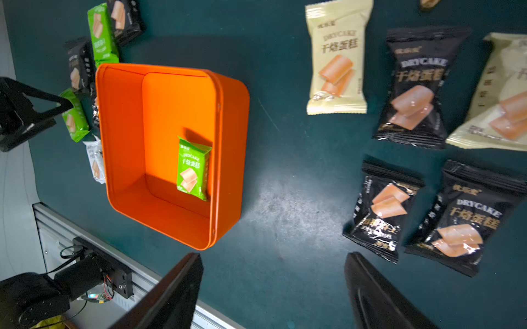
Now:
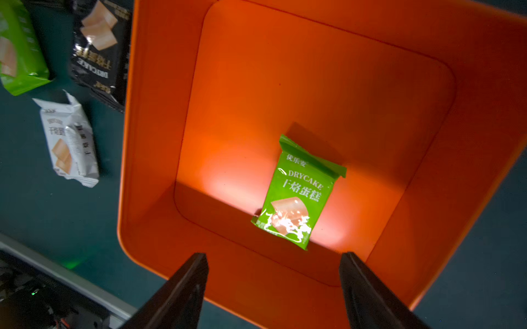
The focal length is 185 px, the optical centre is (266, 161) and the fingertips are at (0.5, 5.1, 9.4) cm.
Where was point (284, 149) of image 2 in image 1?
[179, 142]
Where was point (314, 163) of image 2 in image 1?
[192, 146]
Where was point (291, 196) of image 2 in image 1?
[187, 168]
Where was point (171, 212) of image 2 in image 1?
[143, 191]
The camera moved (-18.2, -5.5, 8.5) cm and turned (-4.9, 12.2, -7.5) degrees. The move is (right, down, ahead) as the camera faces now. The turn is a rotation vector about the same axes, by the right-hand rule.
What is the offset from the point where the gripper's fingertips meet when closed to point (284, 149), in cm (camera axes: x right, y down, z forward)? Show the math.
Match in image 1: (179, 142)
Lens distortion: small
With the camera's turn undone = (179, 142) rotated by (4.9, -12.2, 7.5) degrees = (128, 106)
Shift in x = 128 - 284 = -156 px
Pixels from centre = 128 - 266 = -138 px
Depth = (focal length × move right - pixels from centre × move ahead) / shift = (185 × (-18.2) - (-138) × 8.5) / (-156) = (-3367 - (-1173)) / (-156) = -2194 / (-156) = 14.1 cm
Right of the camera = (x - centre x) × depth / focal length = (284 - 266) × 14.1 / 185 = 1.4 cm
Down from the camera = (y - centre y) × depth / focal length = (149 - 161) × 14.1 / 185 = -0.9 cm
From the fingertips = (right, down, depth) - fingertips = (1.4, -0.9, 14.1) - (0.5, 5.1, 9.4) = (0.9, -6.0, 4.7) cm
Between the fingers? no
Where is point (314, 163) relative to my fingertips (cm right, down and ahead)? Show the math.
Match in image 1: (192, 146)
Lens distortion: small
With the camera's turn undone = (192, 146) rotated by (4.9, -12.2, 7.5) degrees = (144, 113)
Shift in x = 144 - 314 = -170 px
Pixels from centre = 144 - 266 = -122 px
Depth = (focal length × move right - pixels from centre × move ahead) / shift = (185 × (-18.2) - (-122) × 8.5) / (-170) = (-3367 - (-1037)) / (-170) = -2330 / (-170) = 13.7 cm
Right of the camera = (x - centre x) × depth / focal length = (314 - 266) × 13.7 / 185 = 3.6 cm
Down from the camera = (y - centre y) × depth / focal length = (163 - 161) × 13.7 / 185 = 0.1 cm
From the fingertips = (right, down, depth) - fingertips = (3.6, 0.1, 13.7) - (0.5, 5.1, 9.4) = (3.1, -5.0, 4.3) cm
Between the fingers? no
